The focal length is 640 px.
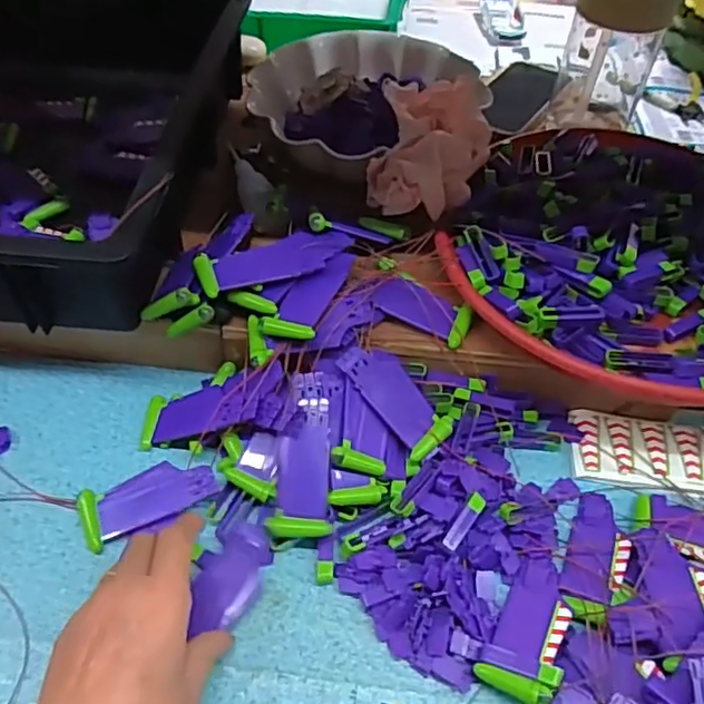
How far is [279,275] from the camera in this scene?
46.1 cm

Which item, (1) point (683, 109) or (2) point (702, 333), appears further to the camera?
(1) point (683, 109)

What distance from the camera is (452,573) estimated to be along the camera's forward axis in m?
0.40

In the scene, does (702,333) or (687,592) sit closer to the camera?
(687,592)

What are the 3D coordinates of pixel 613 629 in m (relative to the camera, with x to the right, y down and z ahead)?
(0.153, 0.163, 0.373)

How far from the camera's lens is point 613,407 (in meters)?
0.50

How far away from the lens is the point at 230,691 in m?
0.37

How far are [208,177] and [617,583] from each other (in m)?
0.47

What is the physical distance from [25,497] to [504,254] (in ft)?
1.25

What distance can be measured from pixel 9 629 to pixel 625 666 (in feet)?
1.19

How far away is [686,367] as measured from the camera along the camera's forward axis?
1.391ft

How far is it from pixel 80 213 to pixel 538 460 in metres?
0.41

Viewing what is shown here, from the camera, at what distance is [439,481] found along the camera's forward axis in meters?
0.42

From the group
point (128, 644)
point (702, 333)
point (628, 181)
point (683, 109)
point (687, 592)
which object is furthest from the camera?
point (683, 109)

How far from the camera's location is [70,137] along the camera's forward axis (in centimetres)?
60.3

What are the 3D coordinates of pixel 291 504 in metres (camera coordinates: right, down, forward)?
(-0.040, 0.099, 0.416)

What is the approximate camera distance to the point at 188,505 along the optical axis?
425 mm

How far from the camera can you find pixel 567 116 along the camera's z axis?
65.5 cm

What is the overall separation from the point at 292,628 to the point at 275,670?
2.5 cm

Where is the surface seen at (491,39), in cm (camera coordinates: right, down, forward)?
(21.1, -47.2, 96.2)

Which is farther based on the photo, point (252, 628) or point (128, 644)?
point (252, 628)

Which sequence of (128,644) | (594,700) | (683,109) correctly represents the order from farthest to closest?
(683,109) > (594,700) > (128,644)

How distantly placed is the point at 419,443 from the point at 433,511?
4.8 centimetres
